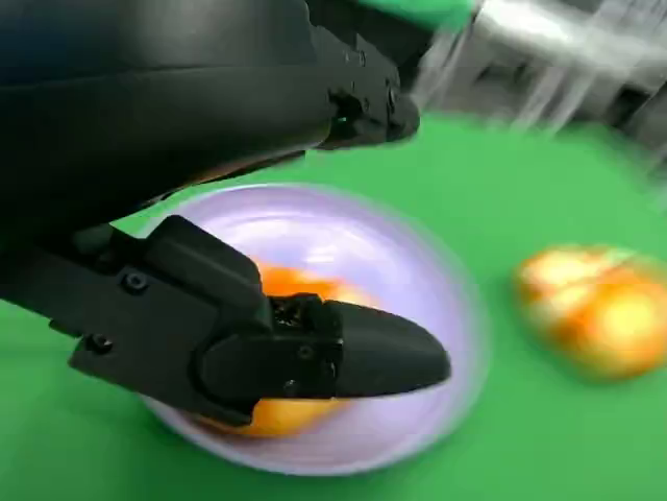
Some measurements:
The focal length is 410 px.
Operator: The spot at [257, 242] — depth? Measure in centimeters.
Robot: roughly 28.0 centimeters
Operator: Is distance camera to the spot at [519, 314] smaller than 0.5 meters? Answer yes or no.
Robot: yes
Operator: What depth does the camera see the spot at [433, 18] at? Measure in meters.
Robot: roughly 0.855 meters
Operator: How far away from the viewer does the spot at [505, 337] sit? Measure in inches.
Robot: roughly 10.6 inches
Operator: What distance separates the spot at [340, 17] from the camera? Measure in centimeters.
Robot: roughly 80.3 centimeters
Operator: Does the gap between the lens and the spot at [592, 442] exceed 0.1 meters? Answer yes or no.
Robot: yes
